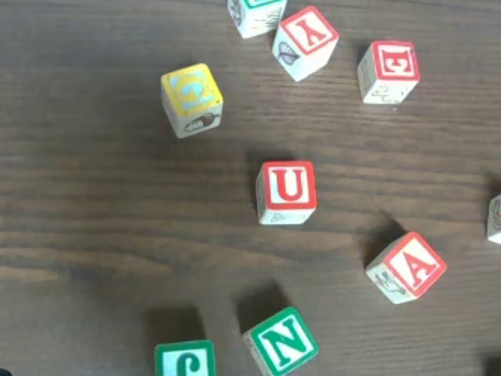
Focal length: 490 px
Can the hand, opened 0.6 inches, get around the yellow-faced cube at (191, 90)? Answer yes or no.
no
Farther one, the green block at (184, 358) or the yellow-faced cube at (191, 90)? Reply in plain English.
That's the yellow-faced cube.
